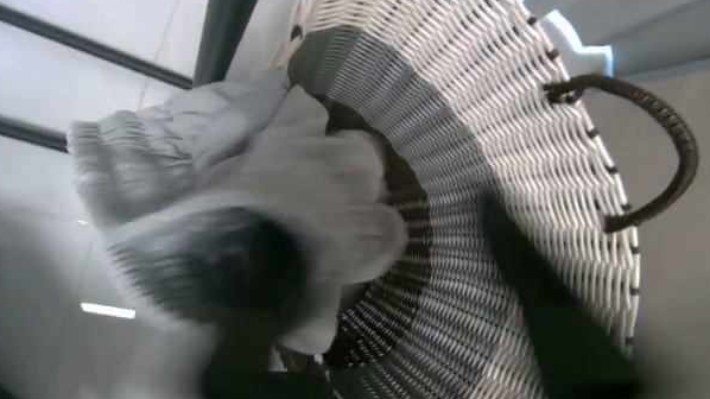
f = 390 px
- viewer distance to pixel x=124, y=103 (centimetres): 56.4
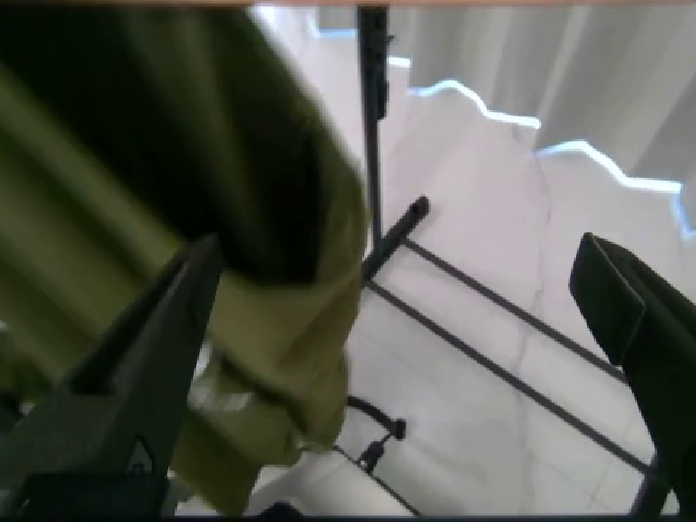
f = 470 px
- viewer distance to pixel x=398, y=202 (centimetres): 121.1
